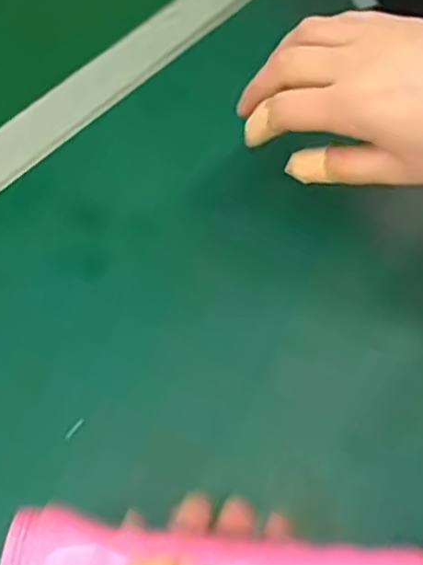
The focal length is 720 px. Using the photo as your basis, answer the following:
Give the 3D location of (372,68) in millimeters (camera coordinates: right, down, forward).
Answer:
(77, -102, 336)

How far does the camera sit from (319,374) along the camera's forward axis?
0.436 metres

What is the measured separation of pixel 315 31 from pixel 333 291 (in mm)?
159

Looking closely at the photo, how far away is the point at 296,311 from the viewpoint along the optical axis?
447 millimetres

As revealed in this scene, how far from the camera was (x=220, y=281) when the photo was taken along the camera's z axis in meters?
0.450

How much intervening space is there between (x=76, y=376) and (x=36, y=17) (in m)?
0.380

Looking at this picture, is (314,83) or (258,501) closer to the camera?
(314,83)

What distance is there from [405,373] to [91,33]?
1.430ft

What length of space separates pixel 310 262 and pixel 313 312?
0.030 metres

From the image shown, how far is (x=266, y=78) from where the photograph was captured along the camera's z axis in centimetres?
37.7

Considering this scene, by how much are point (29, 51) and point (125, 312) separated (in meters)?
0.331

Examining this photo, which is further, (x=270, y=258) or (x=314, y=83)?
(x=270, y=258)

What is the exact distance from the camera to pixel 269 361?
44.0 centimetres

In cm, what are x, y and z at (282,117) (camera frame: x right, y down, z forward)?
(3.6, -8.4, 36.0)

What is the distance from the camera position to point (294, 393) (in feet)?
1.423

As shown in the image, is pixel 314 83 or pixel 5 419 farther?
pixel 5 419

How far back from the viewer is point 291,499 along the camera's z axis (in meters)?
0.412

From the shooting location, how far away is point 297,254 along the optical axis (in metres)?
0.452

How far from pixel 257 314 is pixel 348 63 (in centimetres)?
16.5

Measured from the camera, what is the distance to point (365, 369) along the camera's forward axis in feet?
1.430

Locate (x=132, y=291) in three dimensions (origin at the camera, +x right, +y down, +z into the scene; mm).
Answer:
(-48, 4, 446)
